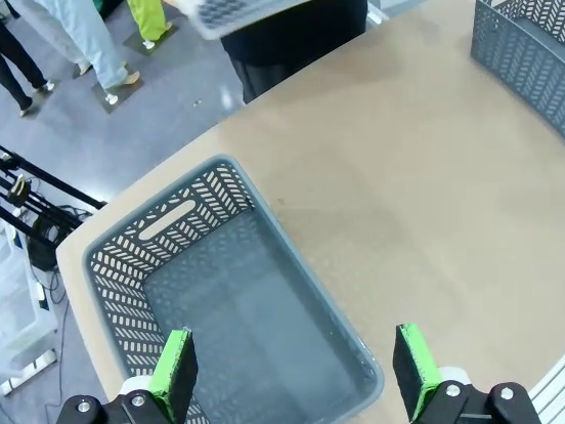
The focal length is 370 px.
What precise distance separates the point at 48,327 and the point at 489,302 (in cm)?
177.0

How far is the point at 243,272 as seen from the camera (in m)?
0.481

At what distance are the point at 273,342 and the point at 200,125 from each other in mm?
1509

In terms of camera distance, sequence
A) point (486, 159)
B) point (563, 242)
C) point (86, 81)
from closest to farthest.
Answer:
point (563, 242) < point (486, 159) < point (86, 81)

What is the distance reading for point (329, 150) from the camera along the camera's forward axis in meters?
0.532

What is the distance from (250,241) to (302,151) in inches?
6.09

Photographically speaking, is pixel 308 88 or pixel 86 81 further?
pixel 86 81

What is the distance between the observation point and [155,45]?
7.085ft

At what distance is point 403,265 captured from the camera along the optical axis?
44.4 centimetres

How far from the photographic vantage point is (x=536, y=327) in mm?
372

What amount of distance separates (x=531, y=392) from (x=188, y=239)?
19.52 inches

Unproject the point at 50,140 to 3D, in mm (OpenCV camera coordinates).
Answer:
(-1502, -464, 2047)

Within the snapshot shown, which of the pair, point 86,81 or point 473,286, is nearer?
point 473,286

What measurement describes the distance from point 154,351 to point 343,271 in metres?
0.257

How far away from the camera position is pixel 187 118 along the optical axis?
1.812 metres

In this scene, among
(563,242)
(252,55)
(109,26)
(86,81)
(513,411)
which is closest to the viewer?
(513,411)

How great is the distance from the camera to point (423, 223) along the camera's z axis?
45.9 centimetres

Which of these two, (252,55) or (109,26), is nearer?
(252,55)

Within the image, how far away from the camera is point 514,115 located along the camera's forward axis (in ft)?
1.605

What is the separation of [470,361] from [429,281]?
0.114 metres

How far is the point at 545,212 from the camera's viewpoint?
42.3cm

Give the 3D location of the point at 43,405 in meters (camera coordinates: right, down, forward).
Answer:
(-1.143, 0.915, 1.331)

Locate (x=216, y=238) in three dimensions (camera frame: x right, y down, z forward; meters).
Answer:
(-0.092, 0.036, 0.509)
